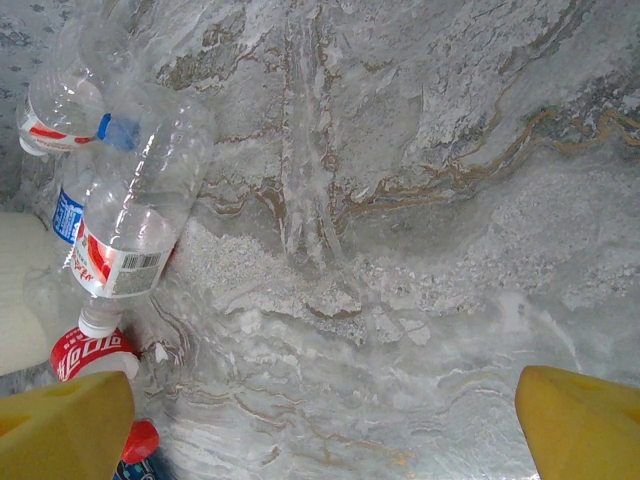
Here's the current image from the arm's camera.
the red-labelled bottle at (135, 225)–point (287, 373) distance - 15.0 cm
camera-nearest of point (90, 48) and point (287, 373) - point (287, 373)
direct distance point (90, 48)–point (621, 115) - 35.1 cm
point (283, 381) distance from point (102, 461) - 17.8 cm
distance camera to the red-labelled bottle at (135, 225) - 27.9 cm
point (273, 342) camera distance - 25.7 cm
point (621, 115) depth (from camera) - 13.8 cm
